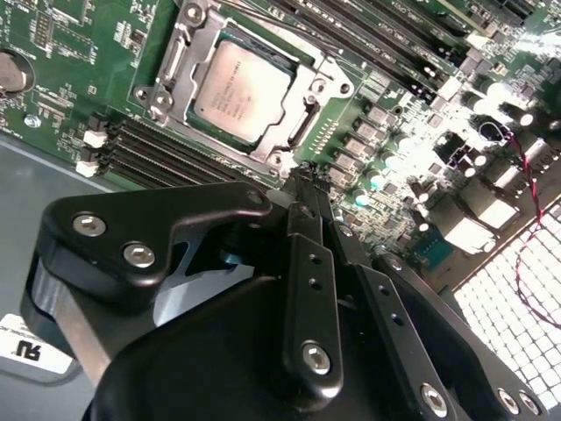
> Suppose two grippers wait at opposite side edges of the image. Which one, right or left, has the longer reach to the green motherboard at (409, 76)?
left
> To slide the green motherboard at (409, 76) away from the centre of the photo, which side of it should you push on, right or left?
left
